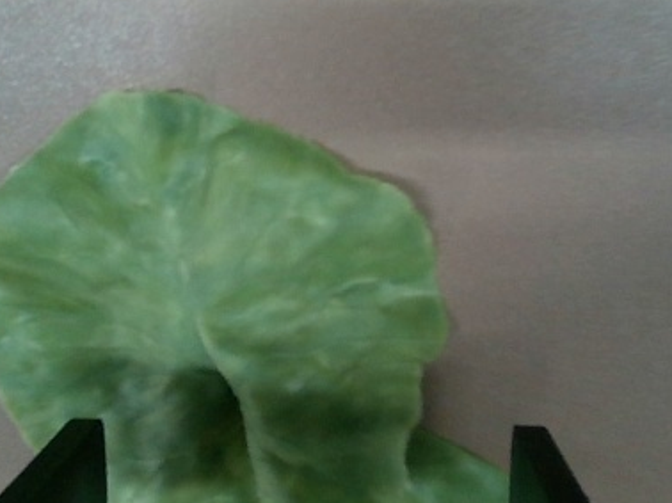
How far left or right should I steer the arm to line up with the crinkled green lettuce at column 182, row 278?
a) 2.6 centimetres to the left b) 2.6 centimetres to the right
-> a
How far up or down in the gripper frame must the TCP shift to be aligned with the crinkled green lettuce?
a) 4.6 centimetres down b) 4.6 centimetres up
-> b
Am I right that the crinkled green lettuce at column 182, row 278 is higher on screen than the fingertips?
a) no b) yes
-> b
